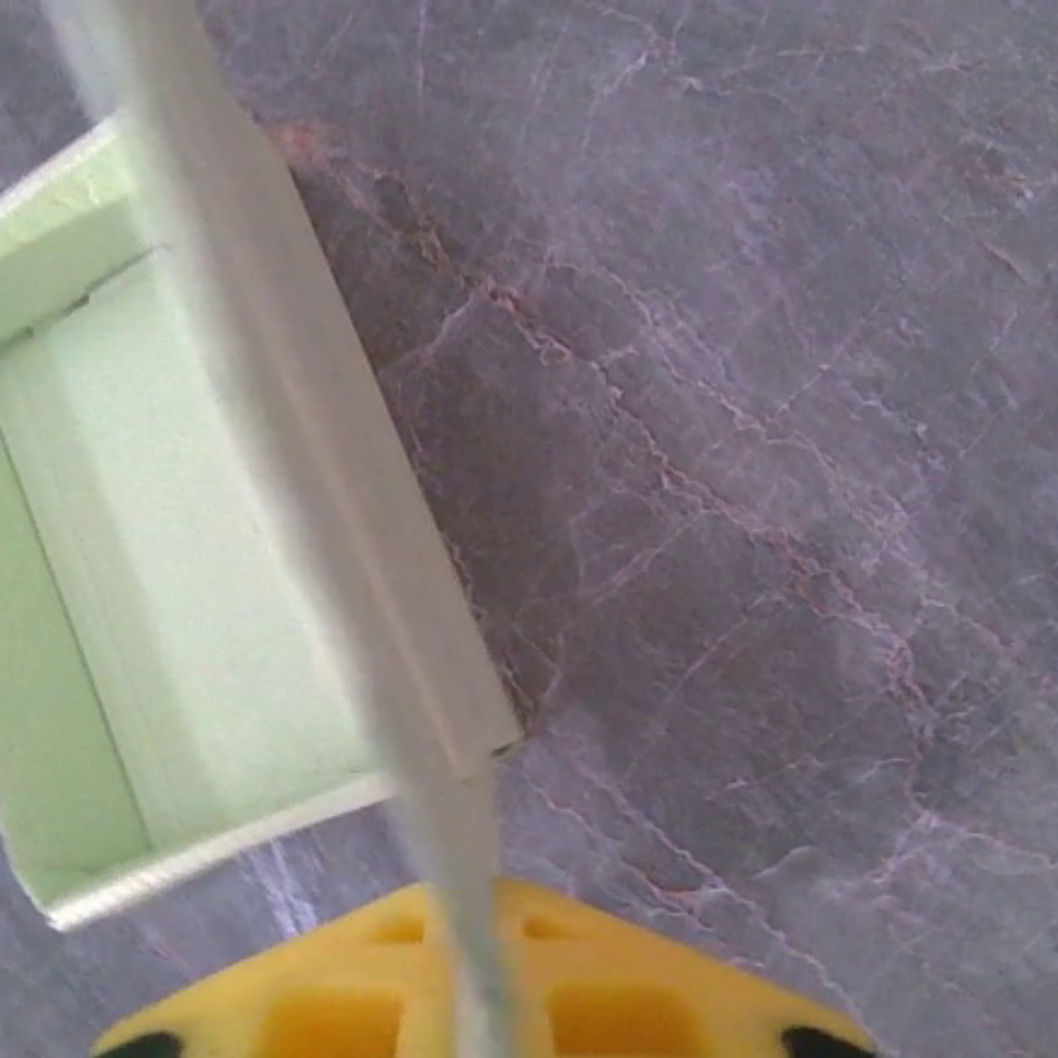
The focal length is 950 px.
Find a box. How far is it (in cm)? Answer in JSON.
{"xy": [163, 561], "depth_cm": 23.5}
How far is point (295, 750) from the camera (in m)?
0.224
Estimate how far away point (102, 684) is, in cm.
23.8
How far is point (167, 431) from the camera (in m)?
0.235
